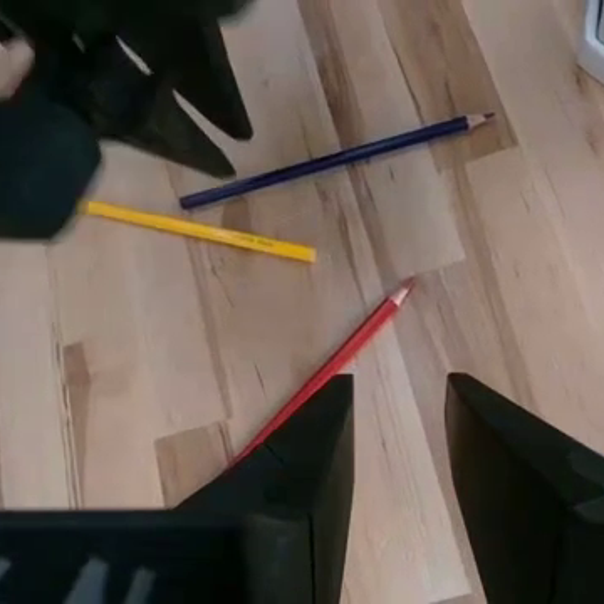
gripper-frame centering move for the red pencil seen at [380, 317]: right 0.2 centimeters; down 4.4 centimeters
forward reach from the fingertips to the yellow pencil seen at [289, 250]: 17.6 centimeters
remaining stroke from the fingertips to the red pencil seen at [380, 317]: 15.0 centimeters
